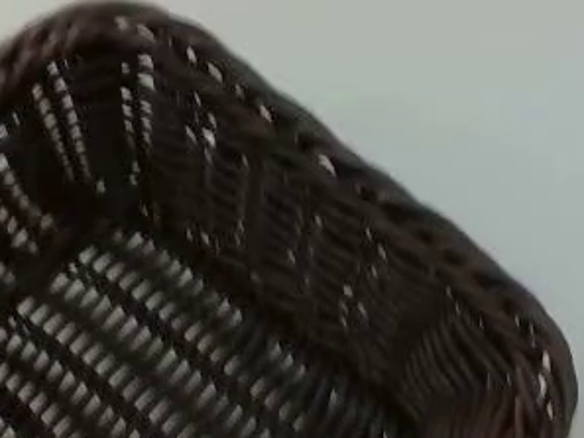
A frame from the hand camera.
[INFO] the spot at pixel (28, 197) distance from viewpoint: 47.5 centimetres
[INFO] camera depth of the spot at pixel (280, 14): 66.0 centimetres
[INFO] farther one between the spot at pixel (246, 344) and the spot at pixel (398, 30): The spot at pixel (398, 30)
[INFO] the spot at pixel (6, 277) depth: 48.7 centimetres
